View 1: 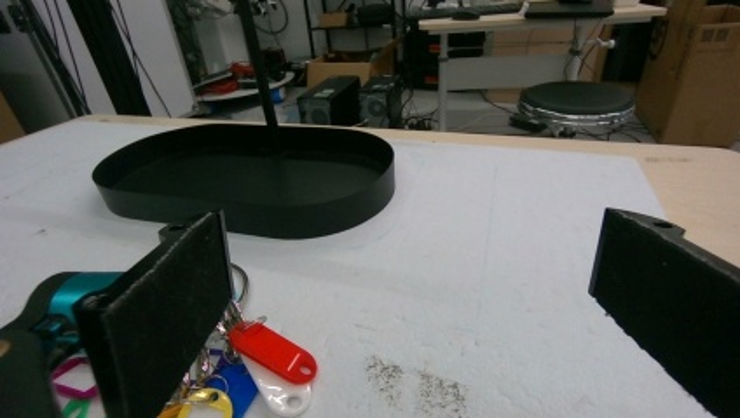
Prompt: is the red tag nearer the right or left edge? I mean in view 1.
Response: left

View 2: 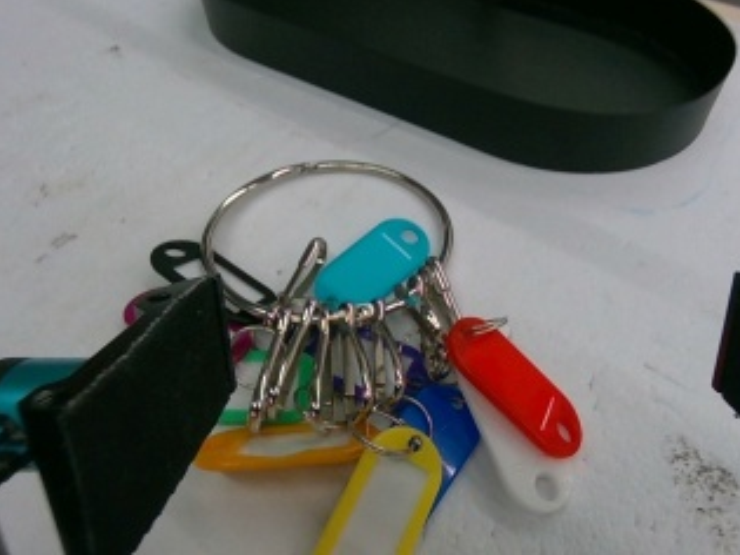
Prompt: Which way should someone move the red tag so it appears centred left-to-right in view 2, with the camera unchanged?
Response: left

